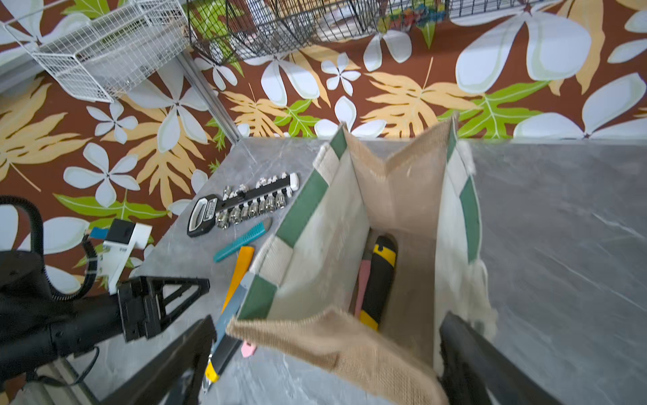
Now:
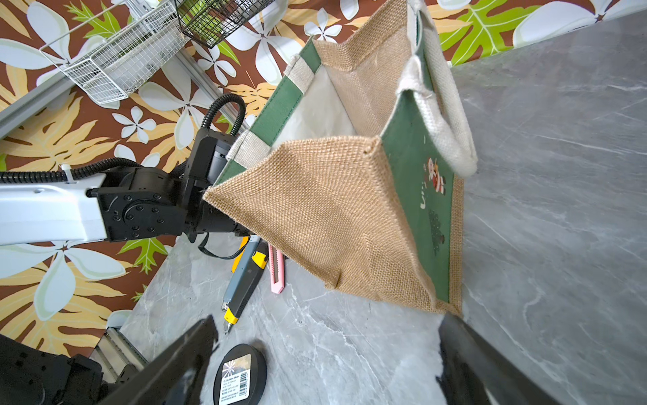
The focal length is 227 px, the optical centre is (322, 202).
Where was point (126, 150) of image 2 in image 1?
[98, 149]
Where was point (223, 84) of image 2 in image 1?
[219, 88]
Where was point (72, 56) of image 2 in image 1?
[43, 33]
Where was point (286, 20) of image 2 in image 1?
[305, 51]
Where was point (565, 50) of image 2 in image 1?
[558, 162]
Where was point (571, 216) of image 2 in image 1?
[555, 340]
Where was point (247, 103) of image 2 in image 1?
[242, 113]
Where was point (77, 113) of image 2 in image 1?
[42, 103]
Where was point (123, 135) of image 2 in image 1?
[97, 132]
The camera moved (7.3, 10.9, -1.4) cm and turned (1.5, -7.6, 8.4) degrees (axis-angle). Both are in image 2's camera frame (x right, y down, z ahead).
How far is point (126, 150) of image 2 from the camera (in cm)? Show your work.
Match in image 1: (98, 149)
Lens distortion: small
Without the rotation = (98, 149) rotated by (-1.5, 7.6, -8.4) degrees = (147, 188)
Disparity in y = 188 - 150 = 38 px
Pixels from centre = 188 - 202 = -14 px
Depth = (focal length × move down - pixels from centre × move ahead) / disparity = (227 × 10.9 - (-14) × (-1.4)) / 38 = (2474.3 - 19.6) / 38 = 2454.7 / 38 = 64.6 cm
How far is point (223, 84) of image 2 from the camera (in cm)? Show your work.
Match in image 1: (219, 88)
Lens distortion: small, but non-square pixels can throw off triangulation
Estimated depth ≈ 81.3 cm
